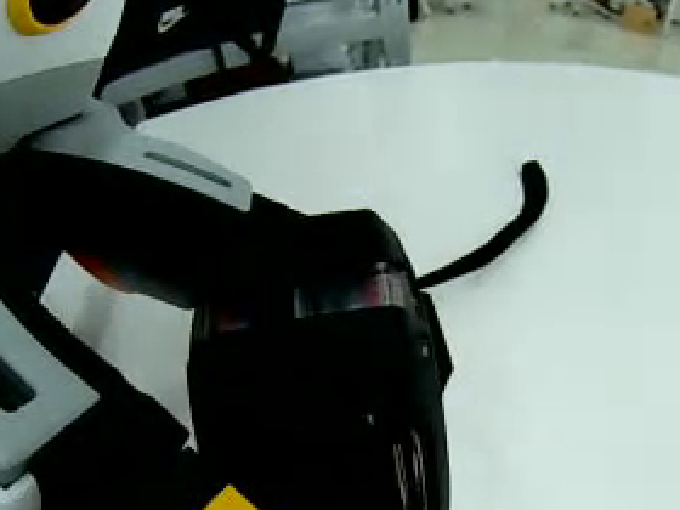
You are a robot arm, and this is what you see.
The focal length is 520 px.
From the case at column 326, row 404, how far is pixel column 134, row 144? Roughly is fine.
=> Around 11 centimetres.
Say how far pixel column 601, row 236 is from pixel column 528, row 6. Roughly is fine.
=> Around 429 centimetres.
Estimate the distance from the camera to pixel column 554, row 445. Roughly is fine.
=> Around 15 centimetres.
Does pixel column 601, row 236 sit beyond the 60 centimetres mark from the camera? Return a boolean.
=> False
